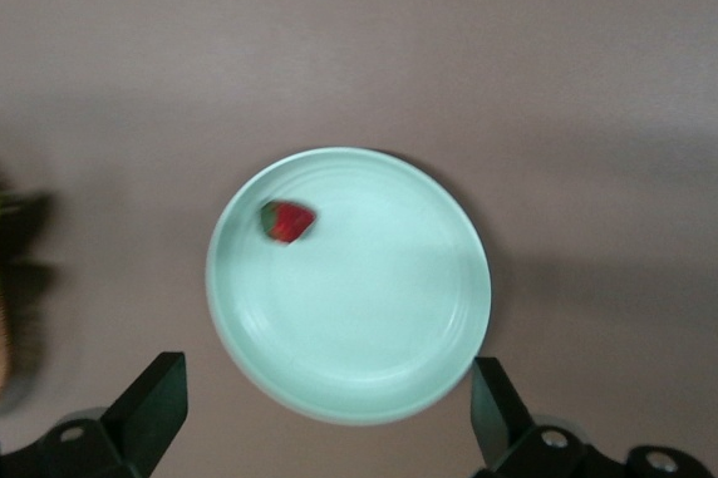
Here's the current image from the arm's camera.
Suppose a gap were cut just big enough for the red strawberry at pixel <285, 220> to drop through. Could the mint-green plate at pixel <354, 320> be dropped through it? no
Which would take more wrapping paper to cover completely, the mint-green plate at pixel <354, 320> or the red strawberry at pixel <285, 220>? the mint-green plate
